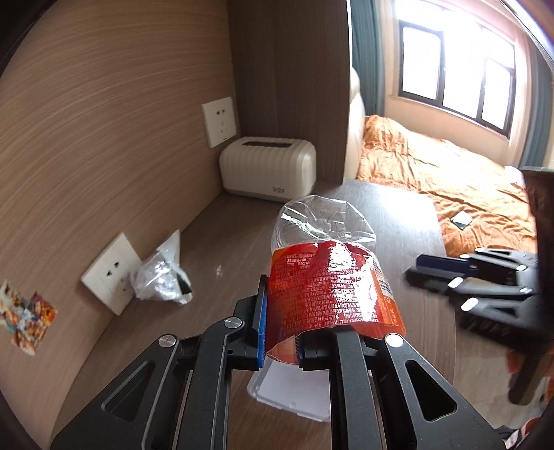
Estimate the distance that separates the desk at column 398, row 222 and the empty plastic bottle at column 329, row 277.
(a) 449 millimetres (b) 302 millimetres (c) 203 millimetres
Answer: b
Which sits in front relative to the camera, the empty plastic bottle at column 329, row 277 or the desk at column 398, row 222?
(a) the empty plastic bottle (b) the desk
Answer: a
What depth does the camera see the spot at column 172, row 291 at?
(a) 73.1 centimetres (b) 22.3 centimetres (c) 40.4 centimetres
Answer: b
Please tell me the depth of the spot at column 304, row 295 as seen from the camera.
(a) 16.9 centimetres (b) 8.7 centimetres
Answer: b
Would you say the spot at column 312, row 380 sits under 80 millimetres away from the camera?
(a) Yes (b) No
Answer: b
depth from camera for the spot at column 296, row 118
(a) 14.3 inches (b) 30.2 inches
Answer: a
